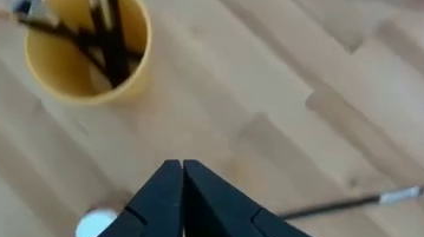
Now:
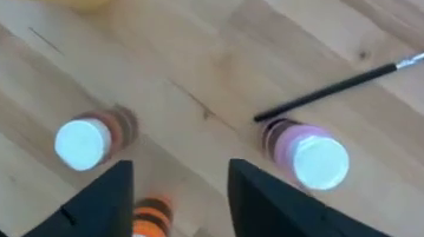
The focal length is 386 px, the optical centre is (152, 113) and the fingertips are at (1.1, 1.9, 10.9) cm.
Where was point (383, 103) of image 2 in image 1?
[362, 226]
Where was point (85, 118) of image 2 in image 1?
[102, 208]
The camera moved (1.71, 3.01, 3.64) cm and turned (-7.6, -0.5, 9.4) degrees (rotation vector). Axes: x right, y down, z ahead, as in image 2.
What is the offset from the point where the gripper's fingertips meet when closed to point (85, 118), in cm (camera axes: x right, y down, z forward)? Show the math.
Same point in image 1: (102, 208)
Lens distortion: small
Corrected for the turn = (102, 208) rotated by (7.6, 0.5, -9.4) degrees = (118, 162)
Disparity in y = 162 - 118 = 44 px
Pixels from centre = 162 - 113 = 49 px
Depth = (focal length * move down - pixels from centre * move ahead) / disparity = (386 * 3.01 - 49 * 3.64) / 44 = (1161.86 - 178.36) / 44 = 983.5 / 44 = 22.4 cm
Right of the camera = (x - centre x) * depth / focal length = (85 - 152) * 22.4 / 386 = -3.9 cm
Down from the camera = (y - centre y) * depth / focal length = (118 - 113) * 22.4 / 386 = 0.3 cm
From the fingertips = (right, down, depth) - fingertips = (-3.9, 0.3, 22.4) - (1.1, 1.9, 10.9) = (-5.0, -1.6, 11.5) cm
If I closed now, would that point be between the fingertips? no
